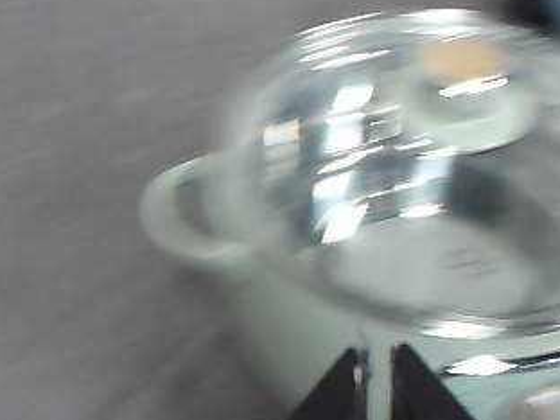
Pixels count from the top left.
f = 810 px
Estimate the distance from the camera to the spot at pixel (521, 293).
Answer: The distance from the camera to the spot at pixel (521, 293) comes out to 489 mm.
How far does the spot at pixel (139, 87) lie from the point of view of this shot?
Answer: The spot at pixel (139, 87) appears at a camera distance of 686 mm.
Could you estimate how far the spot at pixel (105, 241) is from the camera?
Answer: The depth of the spot at pixel (105, 241) is 570 mm.
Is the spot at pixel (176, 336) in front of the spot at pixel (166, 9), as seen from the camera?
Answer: Yes.
